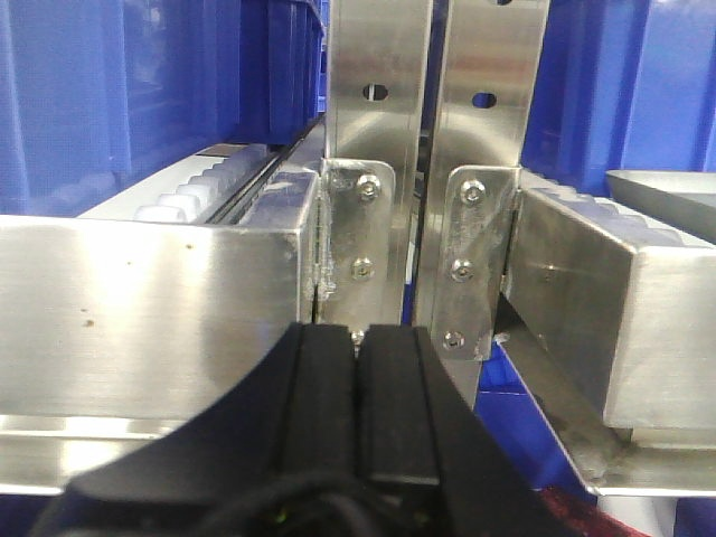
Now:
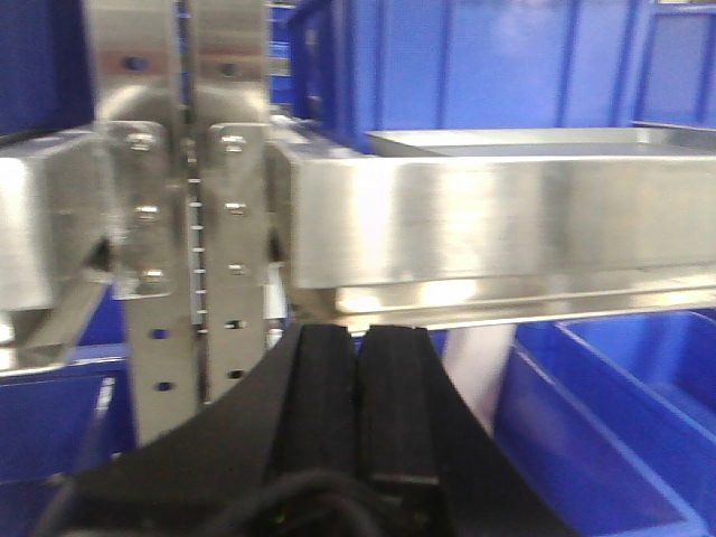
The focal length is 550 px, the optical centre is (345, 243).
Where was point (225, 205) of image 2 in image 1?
[453, 264]
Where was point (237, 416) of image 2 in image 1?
on the gripper
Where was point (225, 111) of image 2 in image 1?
[470, 150]
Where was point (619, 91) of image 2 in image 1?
out of view
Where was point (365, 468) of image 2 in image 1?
on the gripper
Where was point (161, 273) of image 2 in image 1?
hidden
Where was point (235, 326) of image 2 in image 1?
hidden
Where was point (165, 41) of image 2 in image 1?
[416, 67]
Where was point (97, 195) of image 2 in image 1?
[316, 247]
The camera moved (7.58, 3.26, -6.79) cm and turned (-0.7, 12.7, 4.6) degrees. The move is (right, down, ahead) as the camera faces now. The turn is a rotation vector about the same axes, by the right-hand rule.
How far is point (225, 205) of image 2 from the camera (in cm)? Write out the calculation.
In image 1: (453, 264)
Lens distortion: small
Corrected for the turn = (453, 264) rotated by (0.7, -12.7, -4.6) degrees = (331, 253)
Disparity in x = 331 − 225 = 106 px
Pixels from centre = 331 − 345 = -14 px
Depth = (focal length × move right − pixels from centre × move ahead) / disparity = (550 × 7.58 − (-14) × (-6.79)) / 106 = (4169 − 95.06) / 106 = 4073.94 / 106 = 38.4 cm
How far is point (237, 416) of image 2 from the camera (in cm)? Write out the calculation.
In image 1: it moves with the camera, so can't triangulate
Depth ≈ 8.0 cm
